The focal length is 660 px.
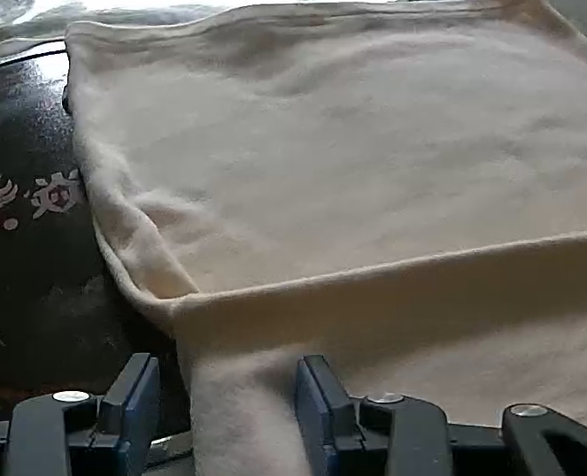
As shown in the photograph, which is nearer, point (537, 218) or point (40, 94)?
point (537, 218)

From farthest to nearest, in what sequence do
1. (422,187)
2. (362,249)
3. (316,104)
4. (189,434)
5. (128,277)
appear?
(316,104) → (422,187) → (362,249) → (128,277) → (189,434)

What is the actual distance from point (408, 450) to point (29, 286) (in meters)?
0.165

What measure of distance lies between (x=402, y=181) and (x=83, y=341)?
13.7 cm

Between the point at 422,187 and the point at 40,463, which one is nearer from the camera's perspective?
the point at 40,463

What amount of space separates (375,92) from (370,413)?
0.222 m

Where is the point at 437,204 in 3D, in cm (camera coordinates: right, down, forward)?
(5.6, -1.3, 25.1)

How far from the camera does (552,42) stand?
35.8 cm

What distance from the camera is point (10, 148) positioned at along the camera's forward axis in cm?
26.7

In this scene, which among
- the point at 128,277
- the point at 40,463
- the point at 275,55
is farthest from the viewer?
the point at 275,55

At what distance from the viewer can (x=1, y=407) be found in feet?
0.592

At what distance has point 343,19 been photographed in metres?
0.355

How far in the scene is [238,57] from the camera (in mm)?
321

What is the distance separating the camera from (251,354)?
0.576ft

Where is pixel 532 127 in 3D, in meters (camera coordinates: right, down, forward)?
(0.112, -0.050, 0.291)

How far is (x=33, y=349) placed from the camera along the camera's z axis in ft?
0.645

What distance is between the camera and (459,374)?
0.179m

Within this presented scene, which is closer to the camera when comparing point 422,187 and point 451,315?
point 451,315

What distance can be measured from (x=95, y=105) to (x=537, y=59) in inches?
9.32

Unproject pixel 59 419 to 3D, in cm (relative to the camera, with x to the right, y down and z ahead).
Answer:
(-3.5, 2.8, 9.4)

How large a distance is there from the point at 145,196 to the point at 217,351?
0.088 meters

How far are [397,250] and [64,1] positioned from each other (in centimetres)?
26.5

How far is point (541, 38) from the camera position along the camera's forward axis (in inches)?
14.21
